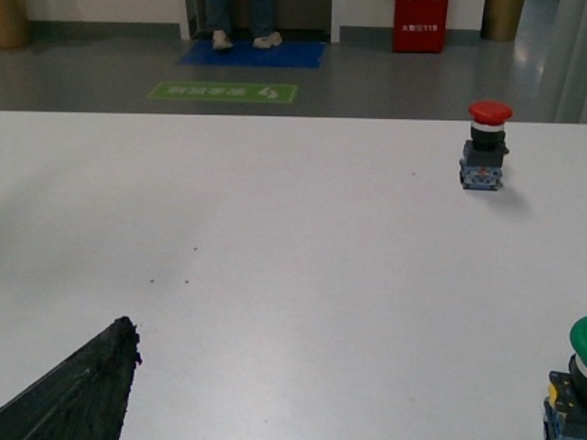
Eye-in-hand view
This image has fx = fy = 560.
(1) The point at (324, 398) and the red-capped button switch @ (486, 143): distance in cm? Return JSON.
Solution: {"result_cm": 28.4}
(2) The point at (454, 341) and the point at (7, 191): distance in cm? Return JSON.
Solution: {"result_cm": 41.6}
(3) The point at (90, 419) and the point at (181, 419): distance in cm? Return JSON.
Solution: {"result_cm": 23.0}
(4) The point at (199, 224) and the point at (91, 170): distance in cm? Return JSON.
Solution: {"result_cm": 15.9}
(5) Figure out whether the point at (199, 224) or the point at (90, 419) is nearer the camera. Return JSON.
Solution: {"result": "point at (90, 419)"}
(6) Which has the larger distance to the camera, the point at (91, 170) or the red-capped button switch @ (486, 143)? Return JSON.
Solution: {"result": "point at (91, 170)"}
